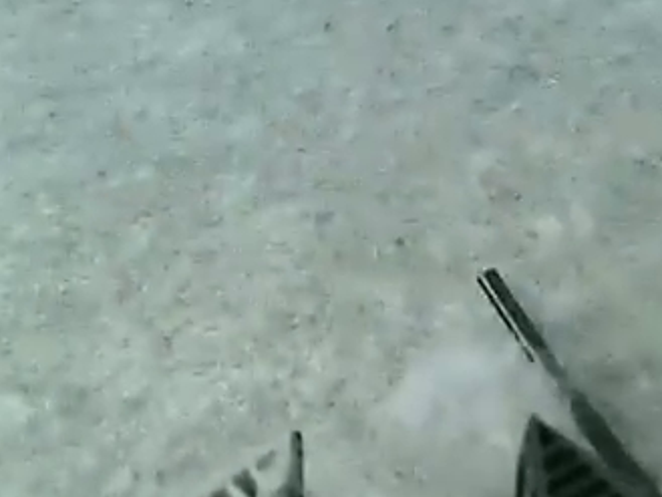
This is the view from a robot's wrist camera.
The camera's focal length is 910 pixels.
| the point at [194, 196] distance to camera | 0.272 m |
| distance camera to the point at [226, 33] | 0.309 m |
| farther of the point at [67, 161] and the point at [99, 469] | The point at [67, 161] |
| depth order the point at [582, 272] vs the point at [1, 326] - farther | The point at [1, 326] |
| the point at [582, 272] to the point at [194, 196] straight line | 0.116 m |
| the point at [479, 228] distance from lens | 0.238 m |
